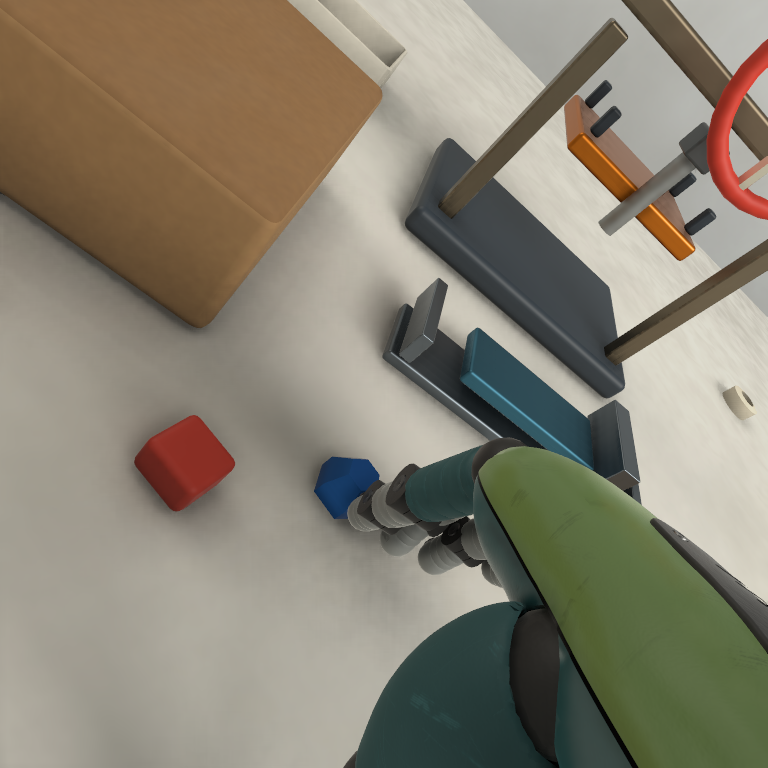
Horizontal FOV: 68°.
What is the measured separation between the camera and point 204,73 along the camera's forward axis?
0.708 ft

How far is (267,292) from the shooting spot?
0.920ft

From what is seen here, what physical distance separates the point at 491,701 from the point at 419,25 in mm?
820

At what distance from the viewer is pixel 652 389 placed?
1.807 feet

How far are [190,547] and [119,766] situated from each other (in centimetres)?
6.1

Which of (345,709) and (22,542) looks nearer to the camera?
(22,542)

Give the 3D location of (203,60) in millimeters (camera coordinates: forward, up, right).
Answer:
(220, 125, -70)

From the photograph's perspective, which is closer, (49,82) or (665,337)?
(49,82)

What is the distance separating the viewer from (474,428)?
0.33 meters

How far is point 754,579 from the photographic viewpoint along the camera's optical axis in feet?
1.52

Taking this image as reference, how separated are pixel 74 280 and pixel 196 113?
77 mm

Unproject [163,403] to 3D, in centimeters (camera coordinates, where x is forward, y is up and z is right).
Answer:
(21.2, -0.7, -8.2)

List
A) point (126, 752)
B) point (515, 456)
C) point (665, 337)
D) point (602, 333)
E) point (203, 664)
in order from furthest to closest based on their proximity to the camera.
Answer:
1. point (665, 337)
2. point (602, 333)
3. point (203, 664)
4. point (126, 752)
5. point (515, 456)

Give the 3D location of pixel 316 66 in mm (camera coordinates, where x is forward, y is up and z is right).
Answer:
(284, 158, -34)

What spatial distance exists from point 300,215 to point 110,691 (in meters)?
0.26

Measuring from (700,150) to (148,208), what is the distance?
0.32 metres

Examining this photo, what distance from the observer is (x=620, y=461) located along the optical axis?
322 millimetres

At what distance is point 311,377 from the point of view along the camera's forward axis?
0.879 ft

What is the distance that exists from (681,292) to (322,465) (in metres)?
0.79

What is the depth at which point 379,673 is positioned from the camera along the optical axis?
0.21 m

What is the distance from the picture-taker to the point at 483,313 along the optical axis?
413 mm

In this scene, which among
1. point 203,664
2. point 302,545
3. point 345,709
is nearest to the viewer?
point 203,664

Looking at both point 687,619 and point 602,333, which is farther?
point 602,333
